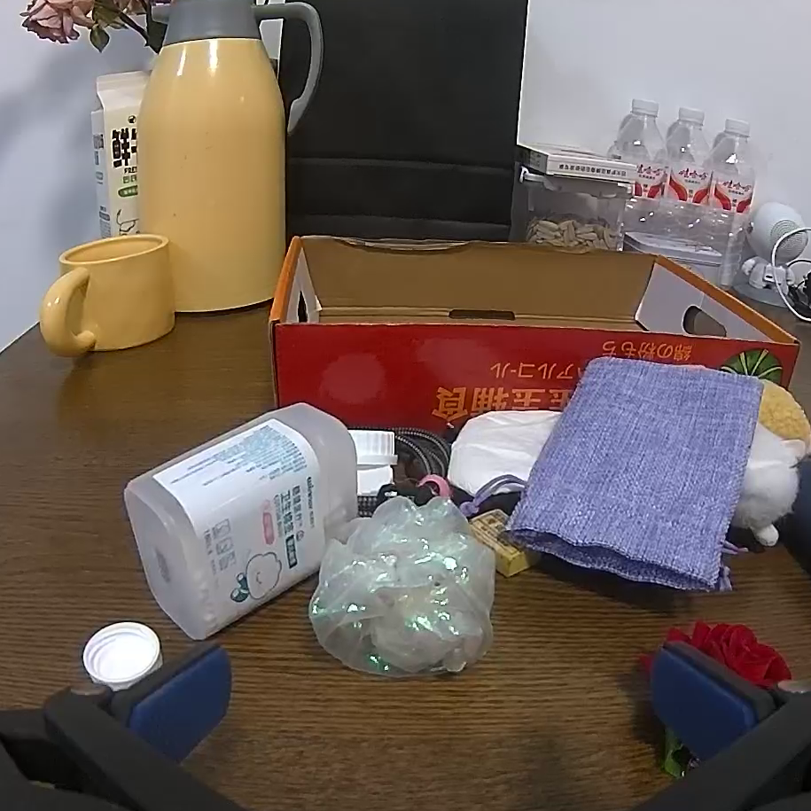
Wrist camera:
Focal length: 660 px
If a caption for this image read 'the lilac cloth pouch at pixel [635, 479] is on the right, the white cap at pixel [119, 655] is on the left', would the caption contain an error?
no

After a 90-degree clockwise rotation of the image, is the white cap at pixel [119, 655] positioned above or below the lilac cloth pouch?
above

